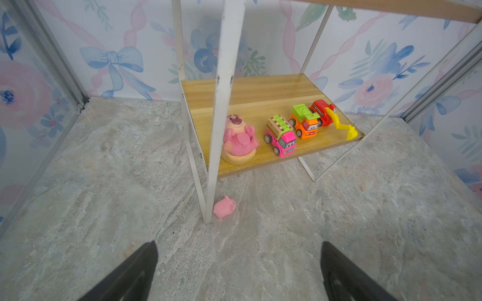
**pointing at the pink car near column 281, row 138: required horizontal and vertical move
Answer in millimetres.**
62 millimetres to the right; 3 millimetres up.

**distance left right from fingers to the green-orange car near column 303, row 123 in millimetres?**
106 millimetres to the right.

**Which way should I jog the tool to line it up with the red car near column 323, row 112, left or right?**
Right.

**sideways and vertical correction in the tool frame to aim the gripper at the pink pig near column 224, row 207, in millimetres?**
21 millimetres to the left; 145 millimetres down.

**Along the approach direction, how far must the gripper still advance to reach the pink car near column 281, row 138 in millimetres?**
~151 millimetres.

